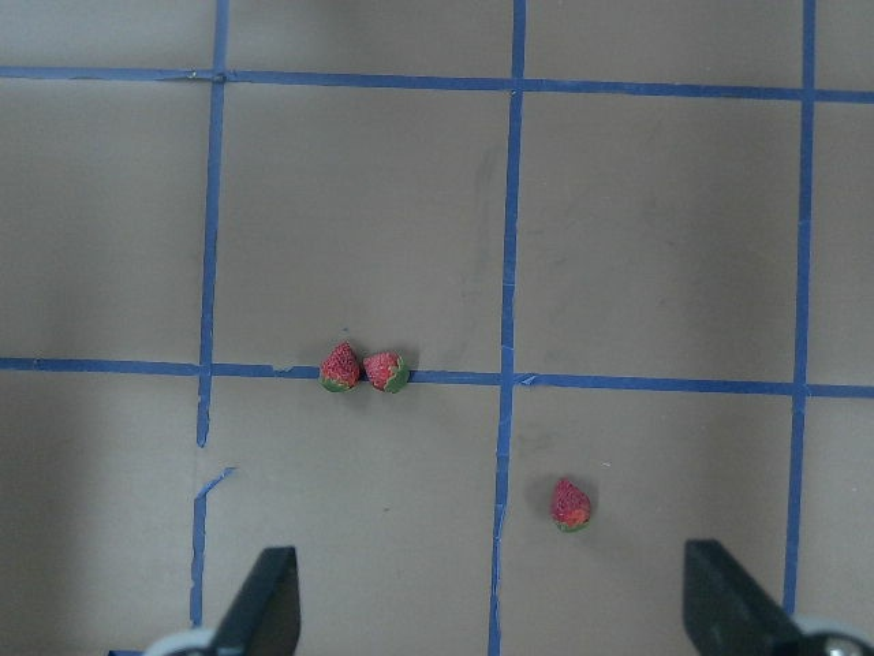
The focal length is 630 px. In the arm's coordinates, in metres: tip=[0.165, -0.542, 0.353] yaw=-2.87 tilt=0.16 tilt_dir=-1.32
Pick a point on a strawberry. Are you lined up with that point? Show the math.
Strawberry: at (337, 372)
Spot straight below the gripper: (458, 428)
Gap right in the picture ~ -0.092 m
Gap up in the picture ~ 0.047 m
Picture right, in the arm's axes = (cos(yaw), sin(yaw)) = (cos(-2.87), sin(-2.87)) = (-0.963, -0.268)
Picture up, in the arm's axes = (-sin(yaw), cos(yaw)) = (0.268, -0.963)
Move = gap right * picture right + gap up * picture up = -0.092 * (-0.963, -0.268) + 0.047 * (0.268, -0.963) = (0.101, -0.021) m
Goal = tip + move = (0.165, -0.542) + (0.101, -0.021) = (0.266, -0.563) m
Length of the move = sqrt(0.101**2 + (-0.021)**2) = 0.103 m
Lined up (within 0.02 m)? 0.103 >= 0.02, so no
